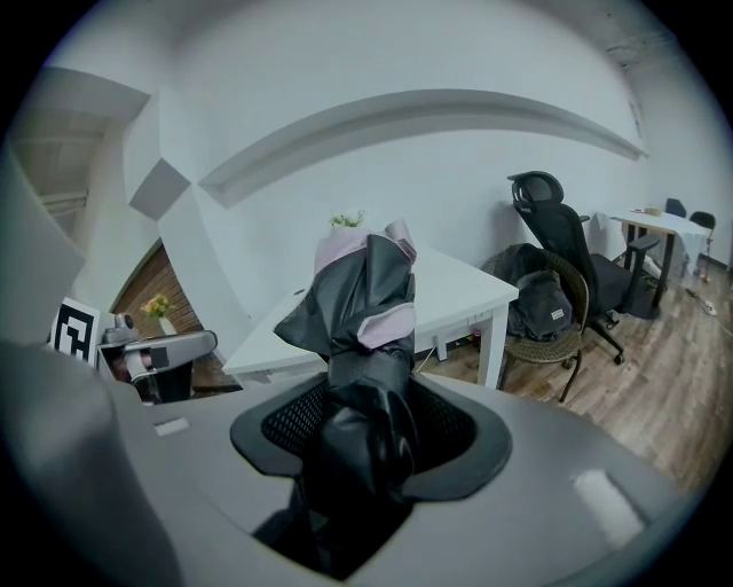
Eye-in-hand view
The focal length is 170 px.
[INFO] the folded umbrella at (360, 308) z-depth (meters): 0.107
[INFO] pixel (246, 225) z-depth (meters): 0.788
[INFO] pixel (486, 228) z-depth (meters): 0.815
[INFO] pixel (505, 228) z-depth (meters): 0.809
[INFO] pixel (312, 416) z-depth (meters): 0.084
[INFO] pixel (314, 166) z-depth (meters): 0.701
